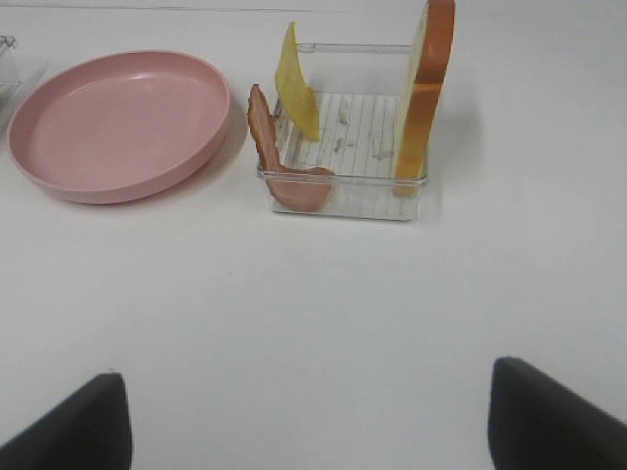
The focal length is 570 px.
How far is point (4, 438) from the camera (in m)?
0.376
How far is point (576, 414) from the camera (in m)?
0.093
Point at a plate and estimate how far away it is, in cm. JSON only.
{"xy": [128, 123], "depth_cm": 56.7}
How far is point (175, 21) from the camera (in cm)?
69.8
